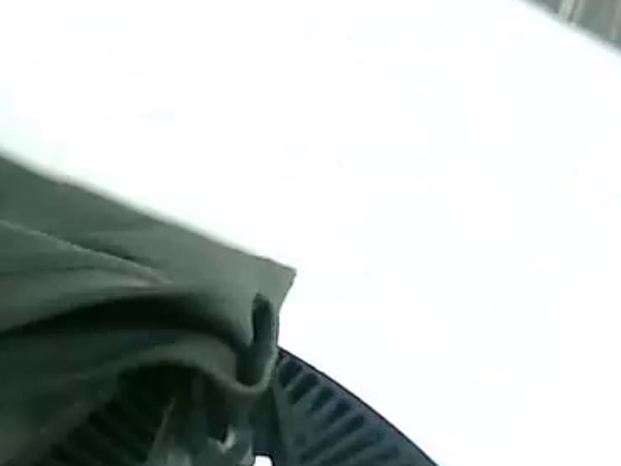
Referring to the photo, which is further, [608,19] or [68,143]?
[608,19]

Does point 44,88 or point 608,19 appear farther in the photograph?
point 608,19

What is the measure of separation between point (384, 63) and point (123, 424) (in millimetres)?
160

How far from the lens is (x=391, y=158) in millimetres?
226

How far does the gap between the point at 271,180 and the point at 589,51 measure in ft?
0.397

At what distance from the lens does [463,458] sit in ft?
0.674

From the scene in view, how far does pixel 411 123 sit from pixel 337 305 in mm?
62

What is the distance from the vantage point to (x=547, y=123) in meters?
0.246

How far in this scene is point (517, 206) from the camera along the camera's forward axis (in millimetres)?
234

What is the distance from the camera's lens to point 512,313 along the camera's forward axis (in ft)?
0.731

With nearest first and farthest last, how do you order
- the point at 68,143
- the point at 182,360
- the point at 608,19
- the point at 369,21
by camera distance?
1. the point at 182,360
2. the point at 68,143
3. the point at 369,21
4. the point at 608,19

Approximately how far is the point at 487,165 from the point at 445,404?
2.93 inches

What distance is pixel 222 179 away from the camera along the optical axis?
0.687 ft

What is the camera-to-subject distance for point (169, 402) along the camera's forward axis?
0.369 ft

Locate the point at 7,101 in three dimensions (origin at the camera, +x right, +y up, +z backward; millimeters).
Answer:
(-80, 35, -199)

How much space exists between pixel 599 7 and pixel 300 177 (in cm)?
114.8

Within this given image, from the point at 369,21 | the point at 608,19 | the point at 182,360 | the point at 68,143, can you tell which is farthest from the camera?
the point at 608,19

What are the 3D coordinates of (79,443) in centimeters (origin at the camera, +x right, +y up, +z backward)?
(-3.1, -2.8, -10.1)

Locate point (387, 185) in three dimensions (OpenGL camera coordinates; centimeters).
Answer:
(2.3, 1.4, -22.3)

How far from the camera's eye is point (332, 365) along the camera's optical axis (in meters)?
0.202

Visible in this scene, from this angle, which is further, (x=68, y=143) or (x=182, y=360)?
(x=68, y=143)

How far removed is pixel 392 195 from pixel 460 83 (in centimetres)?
4.6

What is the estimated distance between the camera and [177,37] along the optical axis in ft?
0.717
